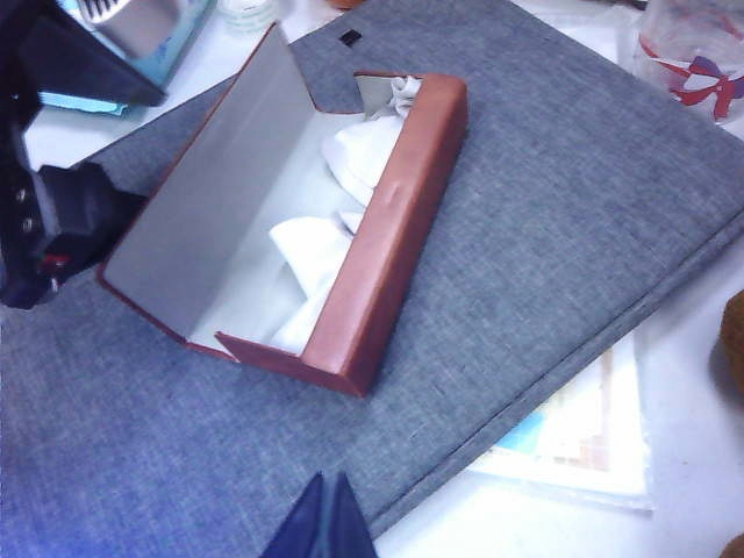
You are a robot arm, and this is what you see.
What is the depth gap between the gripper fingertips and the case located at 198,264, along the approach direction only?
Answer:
Approx. 15.3 centimeters.
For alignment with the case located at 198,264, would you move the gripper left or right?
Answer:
It's left for the case located at 198,264.
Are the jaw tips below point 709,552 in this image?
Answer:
No.
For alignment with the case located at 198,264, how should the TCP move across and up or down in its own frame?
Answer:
You'd move 7.9 centimeters left and 4.4 centimeters down.
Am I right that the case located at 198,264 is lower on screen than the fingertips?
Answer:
No.
